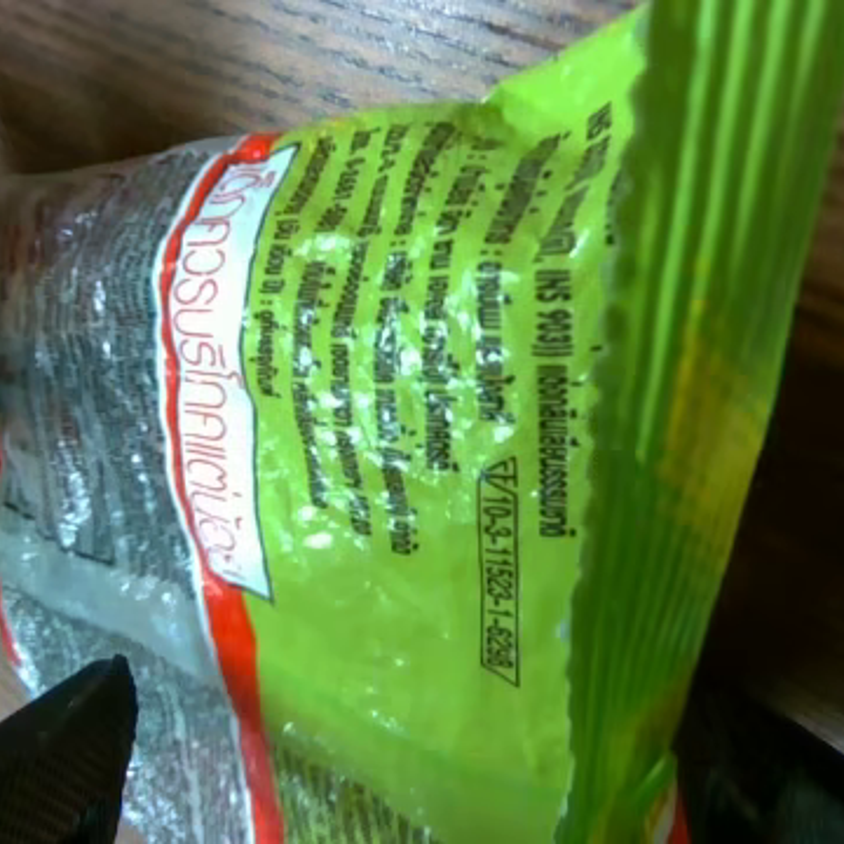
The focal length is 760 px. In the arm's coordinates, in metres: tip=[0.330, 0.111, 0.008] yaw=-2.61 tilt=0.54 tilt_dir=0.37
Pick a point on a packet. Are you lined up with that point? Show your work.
Packet: pixel (359, 481)
Where the gripper would land: (401, 698)
Gap right in the image ≈ 0.004 m
Gap up in the image ≈ 0.036 m
Image right, in the arm's axes = (cos(yaw), sin(yaw)) = (cos(-2.61), sin(-2.61)) = (-0.862, -0.507)
Image up, in the arm's axes = (-sin(yaw), cos(yaw)) = (0.507, -0.862)
Move = gap right × image right + gap up × image up = 0.004 × (-0.862, -0.507) + 0.036 × (0.507, -0.862) = (0.015, -0.033) m
Goal = tip + move = (0.330, 0.111) + (0.015, -0.033) = (0.345, 0.078) m
Distance to move = √(0.015² + (-0.033)²) = 0.036 m
Lined up (within 0.02 m)? 0.036 ≥ 0.02, so no
